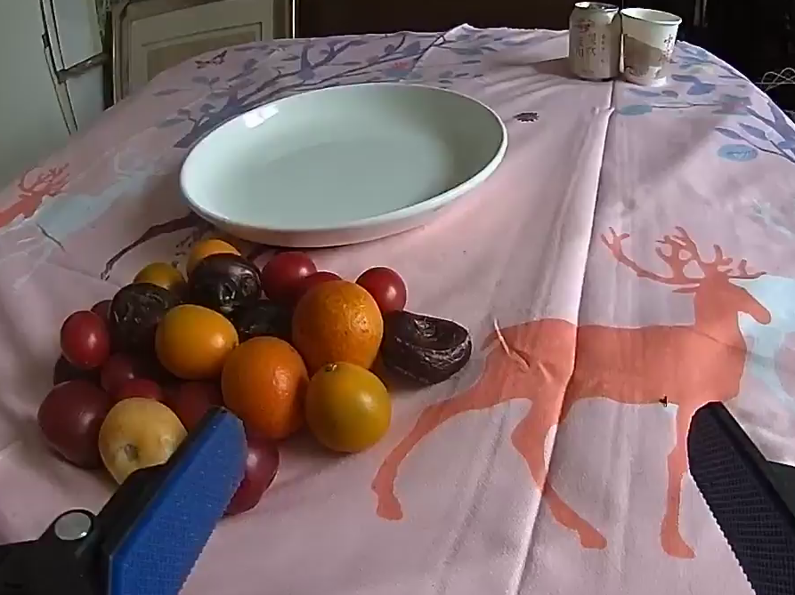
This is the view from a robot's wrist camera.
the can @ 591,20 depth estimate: 59.3 centimetres
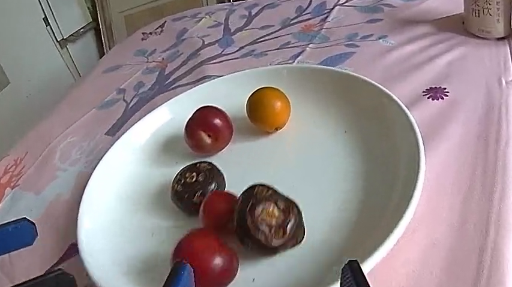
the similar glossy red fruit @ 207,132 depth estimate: 29.3 centimetres
